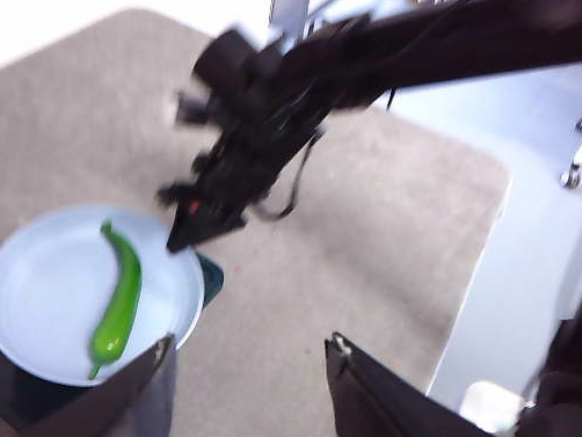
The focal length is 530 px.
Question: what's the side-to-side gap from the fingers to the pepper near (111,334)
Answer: left by 14.3 centimeters

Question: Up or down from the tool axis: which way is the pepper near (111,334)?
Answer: down

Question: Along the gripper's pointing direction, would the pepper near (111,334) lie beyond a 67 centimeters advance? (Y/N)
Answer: N

